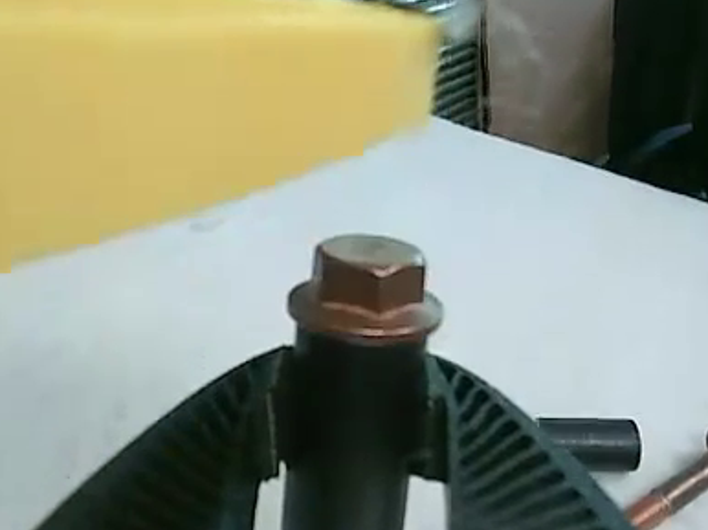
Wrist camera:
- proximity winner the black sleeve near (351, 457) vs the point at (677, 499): the black sleeve near (351, 457)
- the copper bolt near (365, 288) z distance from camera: 118 millimeters
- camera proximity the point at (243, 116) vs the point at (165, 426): the point at (243, 116)
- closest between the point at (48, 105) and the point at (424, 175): the point at (48, 105)
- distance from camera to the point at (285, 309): 398 millimeters
